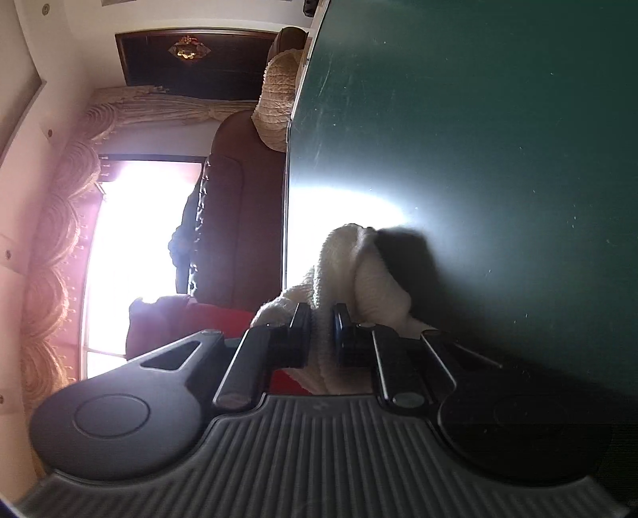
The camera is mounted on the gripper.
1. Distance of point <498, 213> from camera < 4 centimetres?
no
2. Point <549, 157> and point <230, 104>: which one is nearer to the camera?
point <549, 157>
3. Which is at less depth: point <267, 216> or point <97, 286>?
point <267, 216>
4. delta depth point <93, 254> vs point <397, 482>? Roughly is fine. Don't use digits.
two hundred fourteen centimetres
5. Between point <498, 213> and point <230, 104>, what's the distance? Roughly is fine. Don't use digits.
two hundred seventy-eight centimetres
